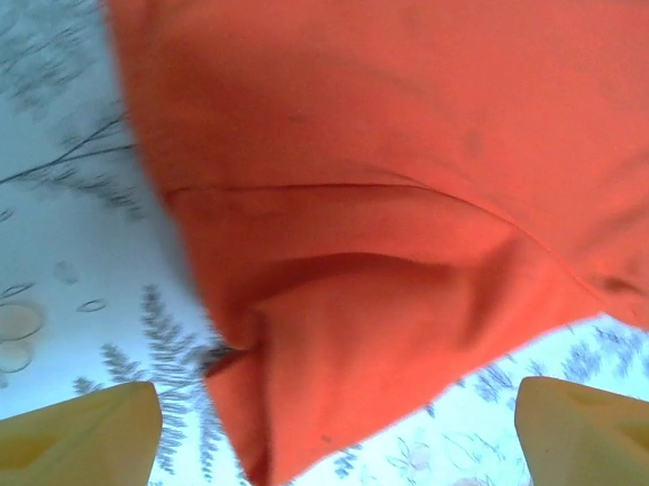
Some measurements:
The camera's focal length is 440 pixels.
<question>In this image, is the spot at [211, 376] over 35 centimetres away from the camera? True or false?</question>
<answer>false</answer>
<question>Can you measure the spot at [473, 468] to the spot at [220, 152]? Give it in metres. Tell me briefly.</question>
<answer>The distance from the spot at [473, 468] to the spot at [220, 152] is 0.173 metres.</answer>
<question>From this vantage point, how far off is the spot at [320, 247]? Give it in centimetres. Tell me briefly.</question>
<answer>The spot at [320, 247] appears at a camera distance of 15.0 centimetres.</answer>
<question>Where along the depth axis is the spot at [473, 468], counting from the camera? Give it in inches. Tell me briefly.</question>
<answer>The spot at [473, 468] is at a depth of 7.6 inches.</answer>
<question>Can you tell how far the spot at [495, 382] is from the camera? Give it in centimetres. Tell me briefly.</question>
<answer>The spot at [495, 382] has a depth from the camera of 19.8 centimetres.</answer>
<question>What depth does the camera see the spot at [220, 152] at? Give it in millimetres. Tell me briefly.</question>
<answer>The distance between the lens and the spot at [220, 152] is 141 millimetres.</answer>
